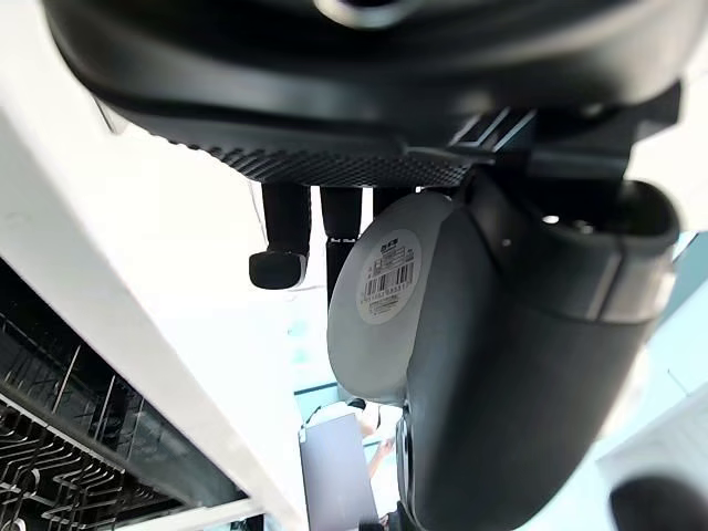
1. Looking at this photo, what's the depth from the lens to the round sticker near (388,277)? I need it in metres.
~0.09 m
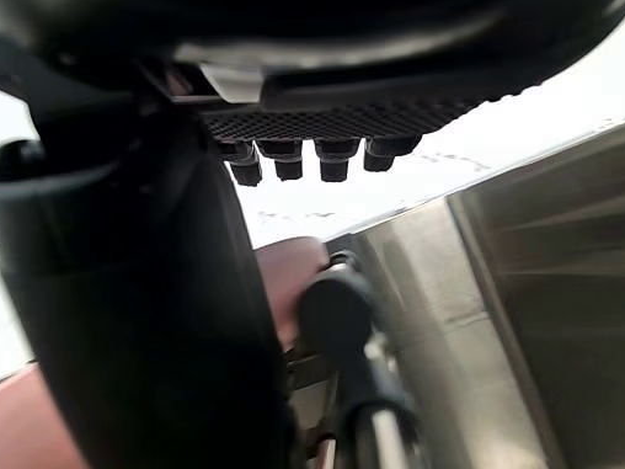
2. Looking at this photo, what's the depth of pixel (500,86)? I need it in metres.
~0.06 m
